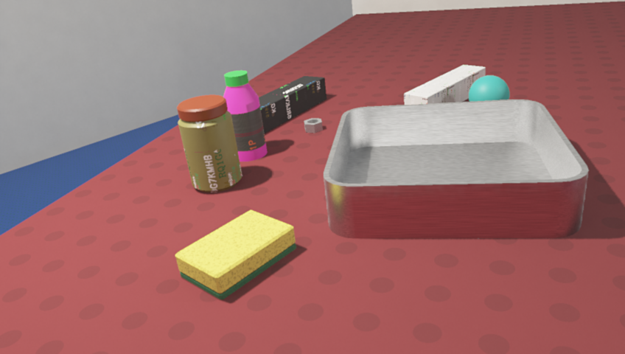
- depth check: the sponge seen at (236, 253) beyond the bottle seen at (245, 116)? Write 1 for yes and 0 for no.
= 0
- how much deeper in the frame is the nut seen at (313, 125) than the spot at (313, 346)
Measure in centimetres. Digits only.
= 38.8
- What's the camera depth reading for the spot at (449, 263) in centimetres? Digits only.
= 45.5
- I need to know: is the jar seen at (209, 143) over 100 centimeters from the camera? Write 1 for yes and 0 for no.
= 0
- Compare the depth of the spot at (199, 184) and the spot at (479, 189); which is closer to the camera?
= spot at (479, 189)
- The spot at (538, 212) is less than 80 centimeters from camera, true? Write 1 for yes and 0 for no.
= 1
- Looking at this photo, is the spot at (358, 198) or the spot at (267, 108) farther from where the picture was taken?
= spot at (267, 108)
